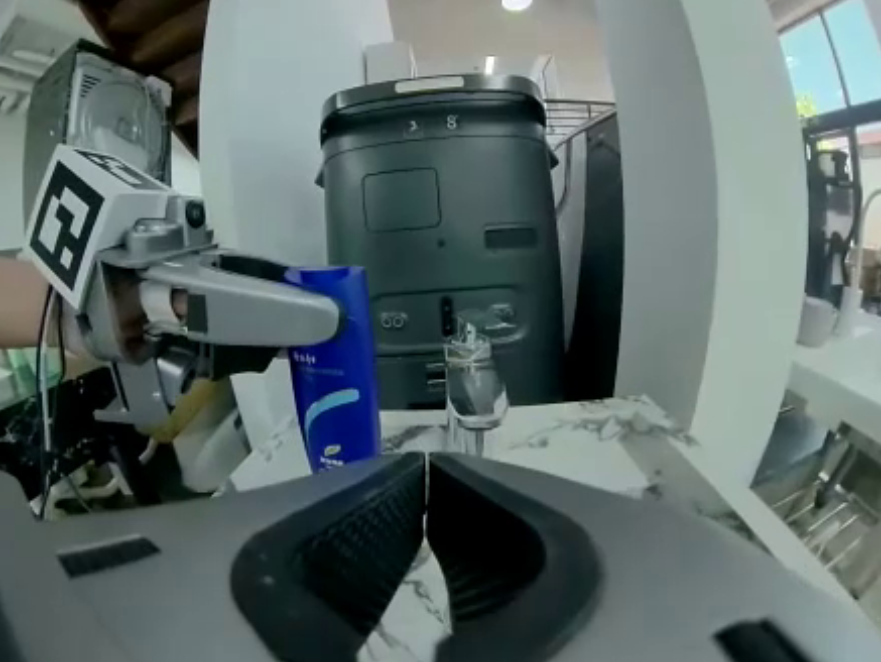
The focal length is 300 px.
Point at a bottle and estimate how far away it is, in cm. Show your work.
Position in the image: (335, 374)
Endpoints: (292, 371), (374, 363)
Span in the image = √((374 - 292)² + (371 - 363)²) = 82 px
Real span ≈ 4.6 cm
Distance = focal length · real span / span in the image = 300 · 4.6 / 82 = 16.8 cm
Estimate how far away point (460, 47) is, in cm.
418.0
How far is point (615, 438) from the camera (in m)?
0.304
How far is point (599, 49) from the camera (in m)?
3.896
